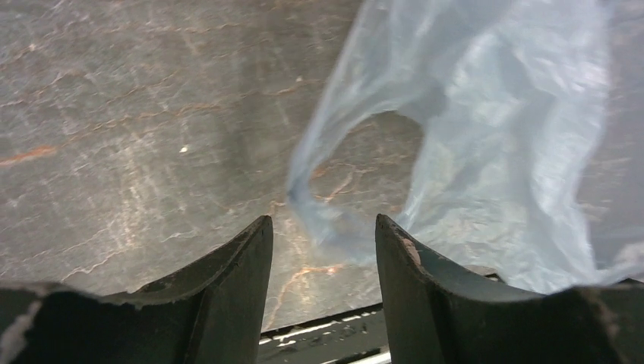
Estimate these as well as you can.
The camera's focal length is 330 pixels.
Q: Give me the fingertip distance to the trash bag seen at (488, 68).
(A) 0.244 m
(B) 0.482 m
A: A
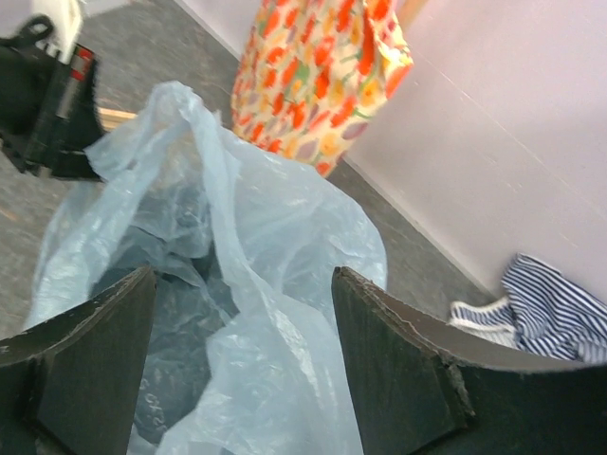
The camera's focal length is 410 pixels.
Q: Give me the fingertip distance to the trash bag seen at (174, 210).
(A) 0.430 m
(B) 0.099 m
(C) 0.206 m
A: C
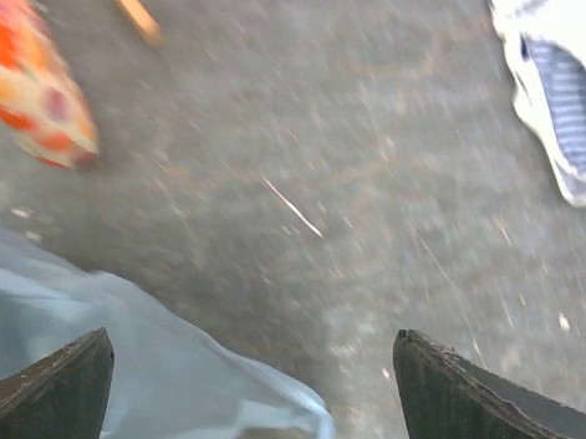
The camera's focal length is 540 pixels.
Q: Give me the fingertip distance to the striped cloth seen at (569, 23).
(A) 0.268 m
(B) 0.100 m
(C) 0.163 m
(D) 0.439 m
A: D
